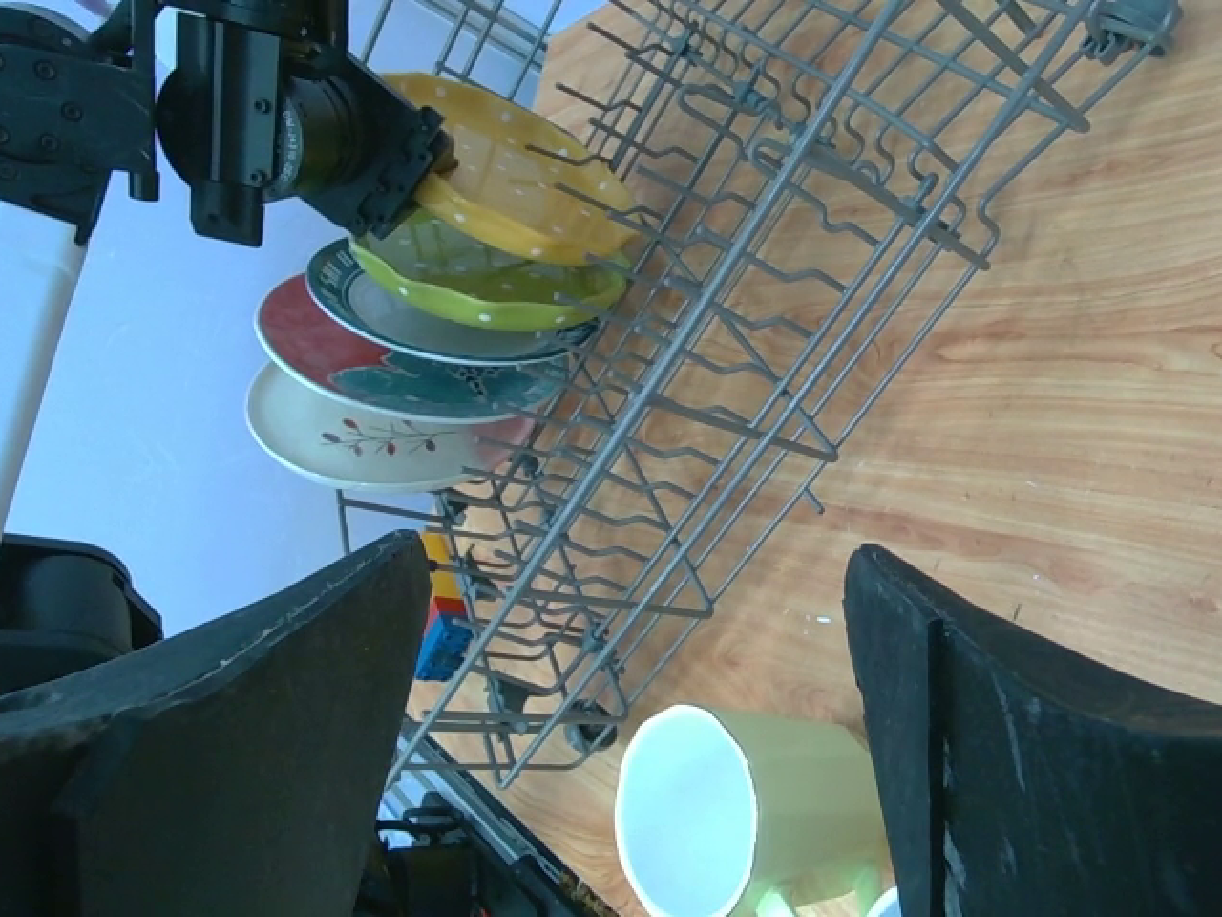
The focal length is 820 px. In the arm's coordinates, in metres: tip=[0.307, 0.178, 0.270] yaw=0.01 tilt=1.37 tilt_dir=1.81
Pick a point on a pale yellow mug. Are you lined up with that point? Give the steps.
Pale yellow mug: pixel (778, 854)
Going straight down, the gripper lands at: (1162, 669)
Gap right in the image ~ -0.109 m
Gap up in the image ~ -0.062 m
Image right, in the arm's axes = (cos(yaw), sin(yaw)) = (cos(0.01), sin(0.01)) = (1.000, 0.010)
Image up, in the arm's axes = (-sin(yaw), cos(yaw)) = (-0.010, 1.000)
Move = gap right * image right + gap up * image up = -0.109 * (1.000, 0.010) + (-0.062) * (-0.010, 1.000) = (-0.108, -0.063) m
Target = tip + move = (0.307, 0.178) + (-0.108, -0.063) = (0.199, 0.115) m
Distance to move = sqrt((-0.108)**2 + (-0.063)**2) = 0.125 m
Lined up (within 0.02 m)? 0.125 >= 0.02, so no
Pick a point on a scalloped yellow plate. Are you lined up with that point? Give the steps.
Scalloped yellow plate: pixel (497, 199)
Going straight down, the gripper lands at: (1162, 669)
Gap right in the image ~ -0.228 m
Gap up in the image ~ 0.267 m
Image right, in the arm's axes = (cos(yaw), sin(yaw)) = (cos(0.01), sin(0.01)) = (1.000, 0.010)
Image up, in the arm's axes = (-sin(yaw), cos(yaw)) = (-0.010, 1.000)
Move = gap right * image right + gap up * image up = -0.228 * (1.000, 0.010) + 0.267 * (-0.010, 1.000) = (-0.231, 0.265) m
Target = tip + move = (0.307, 0.178) + (-0.231, 0.265) = (0.076, 0.443) m
Distance to move = sqrt((-0.231)**2 + 0.265**2) = 0.352 m
Lined up (within 0.02 m)? 0.352 >= 0.02, so no
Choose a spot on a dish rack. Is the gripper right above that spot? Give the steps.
Dish rack: pixel (778, 300)
Going straight down, the gripper lands at: (1162, 669)
Gap right in the image ~ -0.168 m
Gap up in the image ~ 0.241 m
Image right, in the arm's axes = (cos(yaw), sin(yaw)) = (cos(0.01), sin(0.01)) = (1.000, 0.010)
Image up, in the arm's axes = (-sin(yaw), cos(yaw)) = (-0.010, 1.000)
Move = gap right * image right + gap up * image up = -0.168 * (1.000, 0.010) + 0.241 * (-0.010, 1.000) = (-0.170, 0.239) m
Target = tip + move = (0.307, 0.178) + (-0.170, 0.239) = (0.137, 0.417) m
Distance to move = sqrt((-0.170)**2 + 0.239**2) = 0.293 m
Lined up (within 0.02 m)? 0.293 >= 0.02, so no
